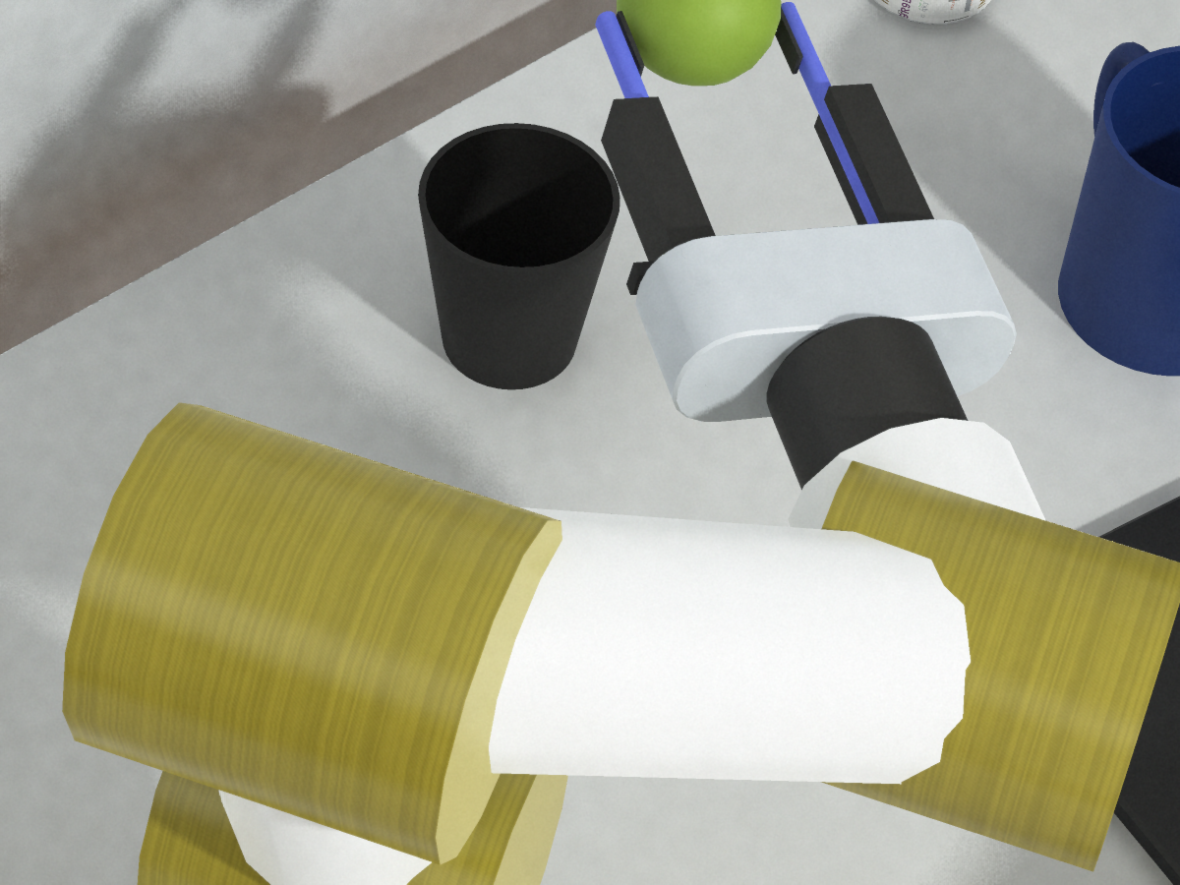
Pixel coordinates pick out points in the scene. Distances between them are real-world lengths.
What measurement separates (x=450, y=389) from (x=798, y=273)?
1.102ft

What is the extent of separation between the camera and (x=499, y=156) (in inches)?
58.01

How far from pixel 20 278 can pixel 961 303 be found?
53.0 cm

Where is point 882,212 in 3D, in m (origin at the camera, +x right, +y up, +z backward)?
(0.104, 0.082, -1.234)

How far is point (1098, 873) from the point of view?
53.52 inches

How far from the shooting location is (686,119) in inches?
62.97

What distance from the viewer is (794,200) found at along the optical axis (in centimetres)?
157.2

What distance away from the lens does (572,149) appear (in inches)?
57.61

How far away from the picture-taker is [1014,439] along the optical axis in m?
1.494

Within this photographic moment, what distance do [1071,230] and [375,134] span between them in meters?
0.351

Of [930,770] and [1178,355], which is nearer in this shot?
[930,770]

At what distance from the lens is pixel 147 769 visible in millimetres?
1362

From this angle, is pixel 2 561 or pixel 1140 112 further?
pixel 1140 112

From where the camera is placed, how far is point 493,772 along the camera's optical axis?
3.333 ft

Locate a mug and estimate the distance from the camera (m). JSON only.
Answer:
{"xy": [1130, 216], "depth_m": 1.460}

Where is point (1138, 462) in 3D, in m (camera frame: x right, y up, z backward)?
(0.235, -0.009, -1.490)

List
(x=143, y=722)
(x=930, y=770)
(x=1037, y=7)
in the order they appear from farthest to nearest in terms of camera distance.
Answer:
(x=1037, y=7) → (x=930, y=770) → (x=143, y=722)

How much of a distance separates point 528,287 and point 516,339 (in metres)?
0.040
